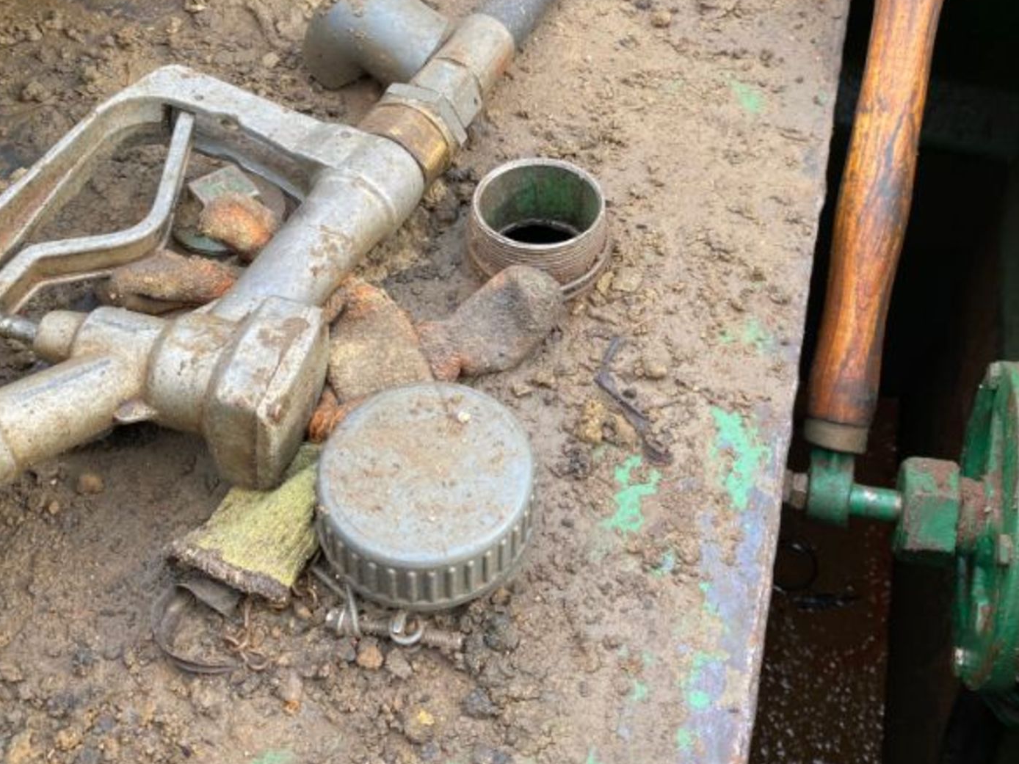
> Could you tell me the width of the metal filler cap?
8.9cm
